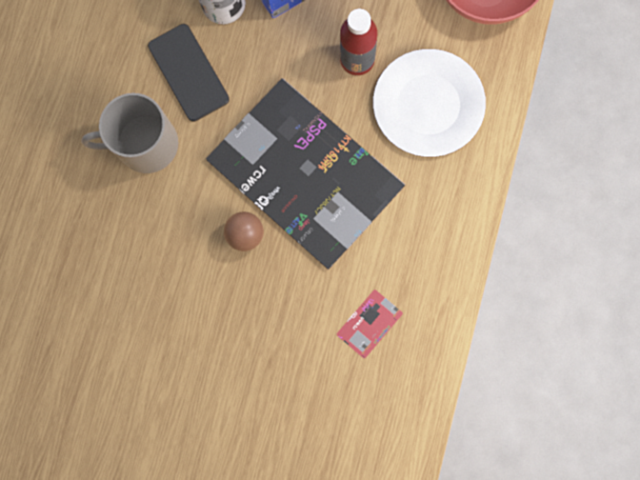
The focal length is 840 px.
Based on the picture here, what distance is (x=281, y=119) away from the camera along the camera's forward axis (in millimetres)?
1229

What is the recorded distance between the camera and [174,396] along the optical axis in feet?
3.876

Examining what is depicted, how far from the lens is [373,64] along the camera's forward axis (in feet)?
4.081

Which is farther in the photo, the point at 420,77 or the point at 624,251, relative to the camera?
the point at 624,251

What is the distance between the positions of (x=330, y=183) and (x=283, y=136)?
99 millimetres

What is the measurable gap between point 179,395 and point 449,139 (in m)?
0.534

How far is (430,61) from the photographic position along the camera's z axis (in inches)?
48.67

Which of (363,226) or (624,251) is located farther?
(624,251)

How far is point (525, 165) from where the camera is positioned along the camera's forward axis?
2.031 meters

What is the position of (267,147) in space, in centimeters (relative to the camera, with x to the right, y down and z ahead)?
(-7.7, -13.6, 122.3)

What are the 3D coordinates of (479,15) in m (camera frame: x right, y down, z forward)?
(0.237, -0.334, 1.244)

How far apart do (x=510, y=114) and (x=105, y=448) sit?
756 millimetres

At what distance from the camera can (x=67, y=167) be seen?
1238 millimetres

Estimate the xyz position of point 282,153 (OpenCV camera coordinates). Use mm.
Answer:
(-55, -126, 1221)

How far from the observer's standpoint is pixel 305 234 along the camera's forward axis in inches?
47.29

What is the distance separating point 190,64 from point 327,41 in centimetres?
20.7

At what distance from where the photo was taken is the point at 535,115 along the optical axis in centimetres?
205.0

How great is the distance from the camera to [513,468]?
75.65 inches

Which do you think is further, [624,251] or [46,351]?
[624,251]

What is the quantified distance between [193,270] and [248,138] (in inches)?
8.24

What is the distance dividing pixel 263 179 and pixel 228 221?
0.088 metres
